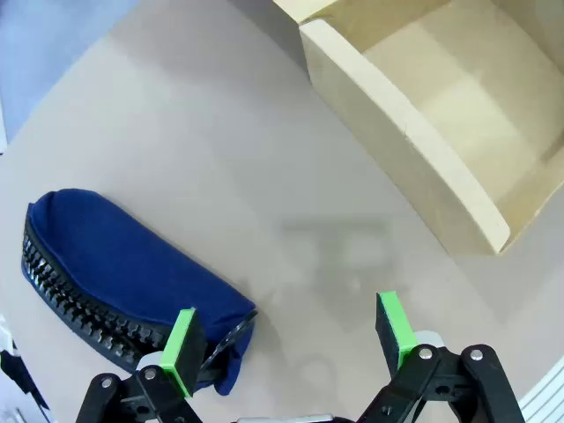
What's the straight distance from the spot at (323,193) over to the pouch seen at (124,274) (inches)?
6.4 inches.
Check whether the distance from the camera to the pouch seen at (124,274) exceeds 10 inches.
No.
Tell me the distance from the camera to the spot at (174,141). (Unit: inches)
10.9 inches.
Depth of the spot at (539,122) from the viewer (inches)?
8.8 inches.
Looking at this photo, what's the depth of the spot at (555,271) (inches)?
8.2 inches.
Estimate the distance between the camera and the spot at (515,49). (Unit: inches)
9.2 inches.
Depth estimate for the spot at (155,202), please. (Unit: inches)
10.8 inches.
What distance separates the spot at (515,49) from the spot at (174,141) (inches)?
14.1 inches.
